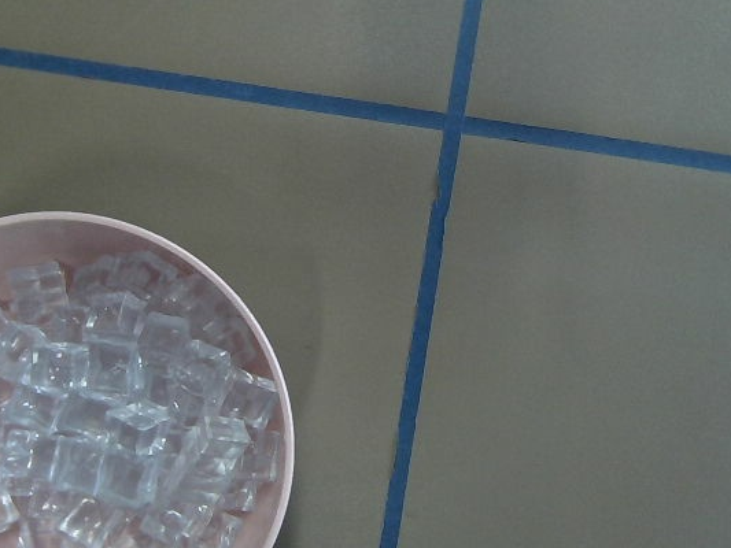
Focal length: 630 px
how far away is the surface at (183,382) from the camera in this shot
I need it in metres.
0.310 m.

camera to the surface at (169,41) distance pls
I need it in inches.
14.4 in.

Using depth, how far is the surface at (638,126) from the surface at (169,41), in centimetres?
27.3 cm.

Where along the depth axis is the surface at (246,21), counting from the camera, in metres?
0.366 m.

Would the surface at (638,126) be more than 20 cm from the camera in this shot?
Yes.

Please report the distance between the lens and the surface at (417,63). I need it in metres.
0.364 m.

